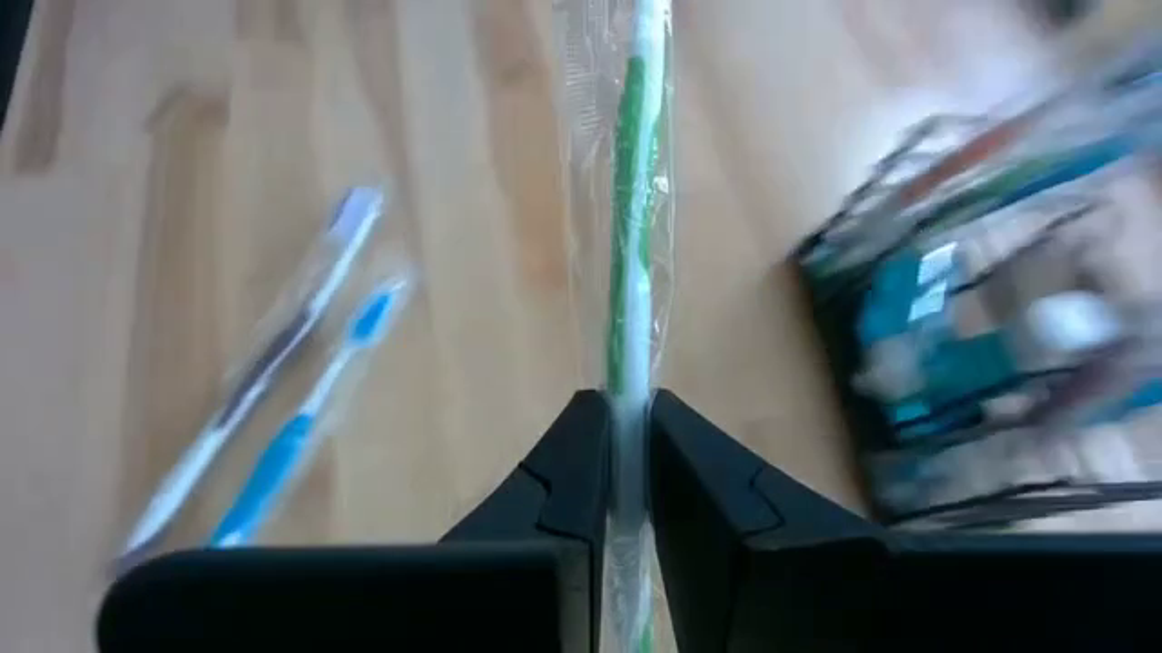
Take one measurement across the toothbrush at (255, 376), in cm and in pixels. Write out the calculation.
Actual size ≈ 18.2 cm
Opposite edges: (138, 558), (377, 189)
Apparent size = √((377 − 138)² + (558 − 189)²) = 440 px
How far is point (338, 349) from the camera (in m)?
0.26
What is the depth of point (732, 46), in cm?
39.9
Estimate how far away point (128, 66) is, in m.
0.30
